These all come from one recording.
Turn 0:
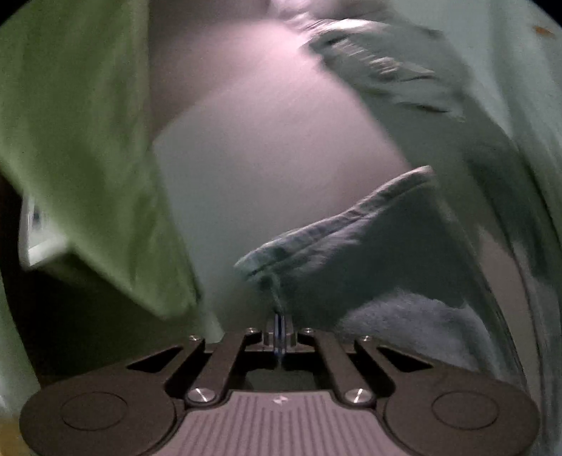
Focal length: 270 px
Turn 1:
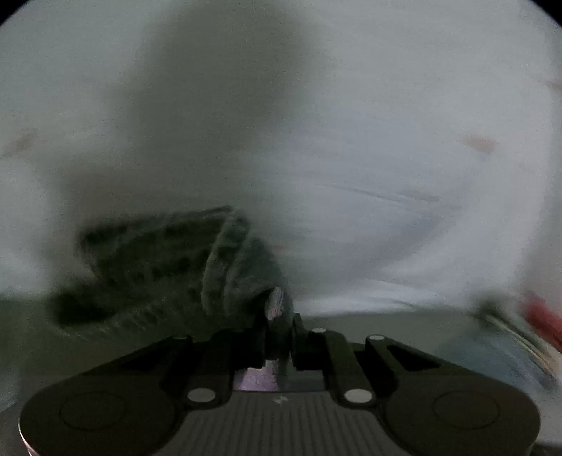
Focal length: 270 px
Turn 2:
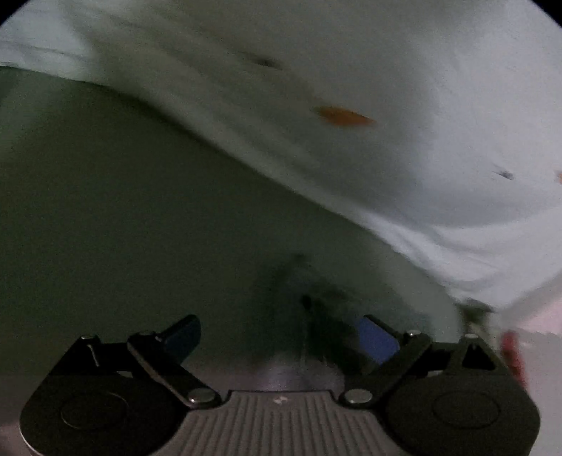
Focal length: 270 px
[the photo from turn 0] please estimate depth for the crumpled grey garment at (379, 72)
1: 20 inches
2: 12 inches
2
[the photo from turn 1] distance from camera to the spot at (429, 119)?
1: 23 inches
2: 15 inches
2
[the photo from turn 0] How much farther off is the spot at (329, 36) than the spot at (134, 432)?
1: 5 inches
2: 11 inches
2
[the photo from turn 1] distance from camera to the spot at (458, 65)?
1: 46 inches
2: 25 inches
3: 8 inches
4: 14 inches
4
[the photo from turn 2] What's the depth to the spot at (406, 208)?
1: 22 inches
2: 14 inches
2
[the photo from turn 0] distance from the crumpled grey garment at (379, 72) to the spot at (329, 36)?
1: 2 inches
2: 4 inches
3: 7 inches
2
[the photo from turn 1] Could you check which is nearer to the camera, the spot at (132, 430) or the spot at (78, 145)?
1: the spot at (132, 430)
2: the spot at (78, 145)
1
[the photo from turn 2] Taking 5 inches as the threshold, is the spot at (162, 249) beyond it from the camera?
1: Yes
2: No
1
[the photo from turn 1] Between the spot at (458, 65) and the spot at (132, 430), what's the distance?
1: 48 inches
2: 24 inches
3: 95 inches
2
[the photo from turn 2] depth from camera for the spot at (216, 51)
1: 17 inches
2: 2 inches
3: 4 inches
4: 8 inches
4
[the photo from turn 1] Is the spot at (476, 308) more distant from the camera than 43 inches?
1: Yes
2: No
2
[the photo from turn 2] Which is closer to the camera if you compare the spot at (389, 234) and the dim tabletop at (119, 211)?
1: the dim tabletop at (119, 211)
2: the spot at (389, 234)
1
